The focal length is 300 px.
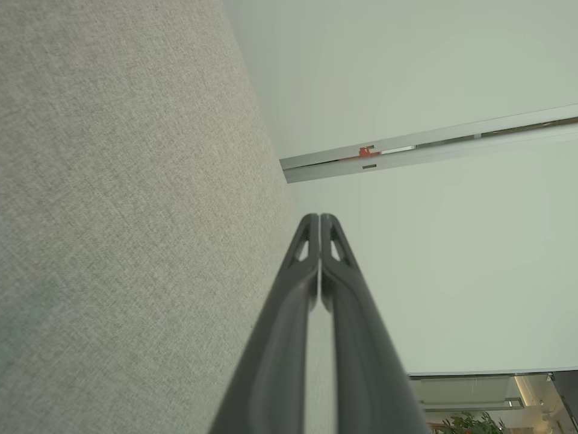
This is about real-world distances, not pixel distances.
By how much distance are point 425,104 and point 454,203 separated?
275 mm

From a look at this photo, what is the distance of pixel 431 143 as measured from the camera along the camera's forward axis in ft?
2.181

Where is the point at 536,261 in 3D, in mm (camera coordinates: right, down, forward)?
(701, 129, 776)

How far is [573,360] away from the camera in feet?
3.159

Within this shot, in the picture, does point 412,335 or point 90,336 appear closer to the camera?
point 90,336

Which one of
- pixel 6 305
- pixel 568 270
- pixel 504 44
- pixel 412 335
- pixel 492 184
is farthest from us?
pixel 412 335

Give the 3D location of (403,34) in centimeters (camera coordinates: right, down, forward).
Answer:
(22.9, -36.7, 55.6)

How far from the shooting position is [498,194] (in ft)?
2.281

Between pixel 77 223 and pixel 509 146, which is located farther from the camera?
pixel 509 146

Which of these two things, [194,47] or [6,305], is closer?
[6,305]

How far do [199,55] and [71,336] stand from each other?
0.232 metres

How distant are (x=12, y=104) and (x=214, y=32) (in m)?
0.220

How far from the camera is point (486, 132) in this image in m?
0.632

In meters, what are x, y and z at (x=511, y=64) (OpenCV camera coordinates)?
(0.447, -0.308, 0.539)

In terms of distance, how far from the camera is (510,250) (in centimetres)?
77.2

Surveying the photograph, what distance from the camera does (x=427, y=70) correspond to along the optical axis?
582mm

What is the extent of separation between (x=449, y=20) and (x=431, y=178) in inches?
13.47

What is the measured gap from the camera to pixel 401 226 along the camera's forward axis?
31.65 inches

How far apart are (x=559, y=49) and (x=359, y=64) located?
1.277 feet

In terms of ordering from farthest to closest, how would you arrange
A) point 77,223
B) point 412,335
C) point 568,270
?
1. point 412,335
2. point 568,270
3. point 77,223

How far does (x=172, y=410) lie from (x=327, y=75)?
63.7cm

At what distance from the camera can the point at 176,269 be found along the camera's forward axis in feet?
0.667

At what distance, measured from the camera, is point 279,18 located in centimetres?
58.9
